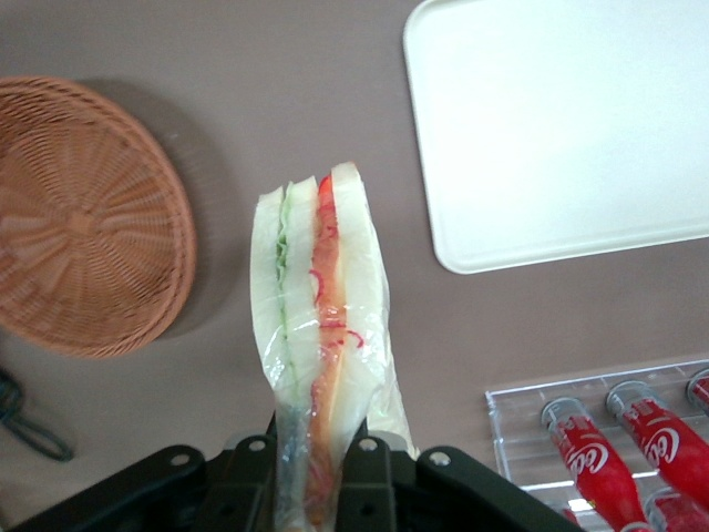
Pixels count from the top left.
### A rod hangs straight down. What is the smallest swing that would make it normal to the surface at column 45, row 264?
1 degree

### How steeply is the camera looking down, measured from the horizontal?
72 degrees

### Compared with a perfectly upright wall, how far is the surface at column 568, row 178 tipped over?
89 degrees

